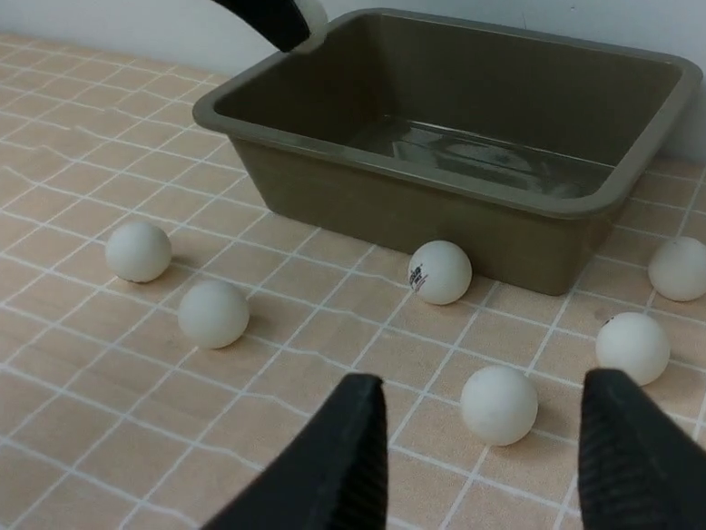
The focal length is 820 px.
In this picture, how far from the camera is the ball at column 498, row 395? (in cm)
41 centimetres, roughly.
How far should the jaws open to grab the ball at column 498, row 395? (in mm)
It's about 39 millimetres across.
